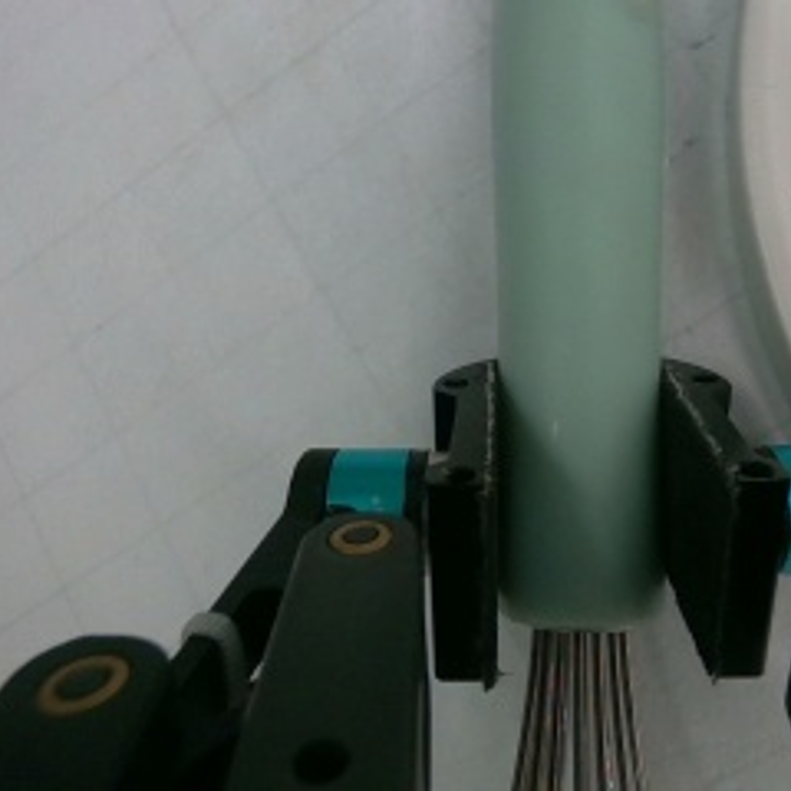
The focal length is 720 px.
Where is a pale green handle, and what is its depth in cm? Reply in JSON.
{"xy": [575, 90], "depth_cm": 8.4}
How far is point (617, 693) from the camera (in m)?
0.09
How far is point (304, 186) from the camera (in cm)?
12.3
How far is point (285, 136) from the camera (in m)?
0.12
